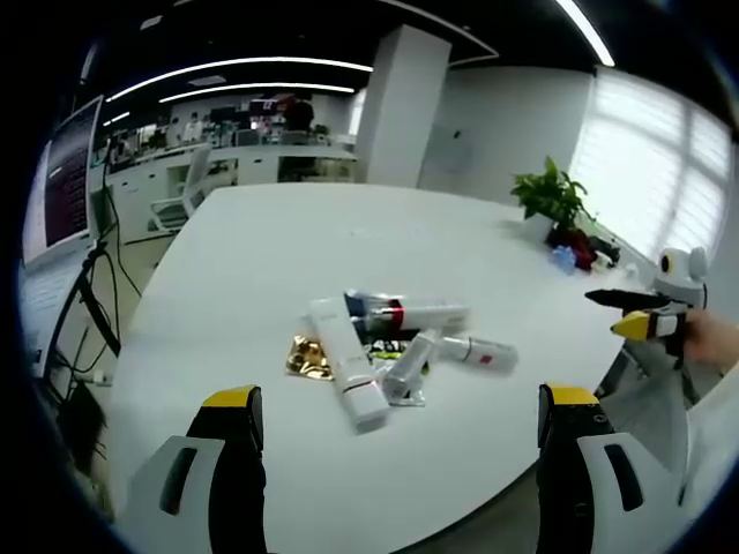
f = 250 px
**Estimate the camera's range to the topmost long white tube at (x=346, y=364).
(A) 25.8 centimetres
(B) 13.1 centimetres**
A

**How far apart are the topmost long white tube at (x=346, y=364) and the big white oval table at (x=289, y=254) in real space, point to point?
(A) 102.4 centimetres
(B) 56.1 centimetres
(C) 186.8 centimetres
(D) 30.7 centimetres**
D

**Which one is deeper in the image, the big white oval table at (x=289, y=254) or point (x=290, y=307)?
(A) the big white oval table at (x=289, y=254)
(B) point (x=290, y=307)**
A

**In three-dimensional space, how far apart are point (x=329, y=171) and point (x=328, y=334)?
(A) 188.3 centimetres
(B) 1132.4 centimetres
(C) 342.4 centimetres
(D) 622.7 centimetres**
C

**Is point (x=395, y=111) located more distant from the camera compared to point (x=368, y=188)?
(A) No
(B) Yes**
B

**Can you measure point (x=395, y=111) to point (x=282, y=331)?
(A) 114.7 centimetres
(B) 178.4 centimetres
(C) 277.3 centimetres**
C

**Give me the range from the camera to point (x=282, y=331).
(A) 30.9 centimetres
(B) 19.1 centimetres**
A

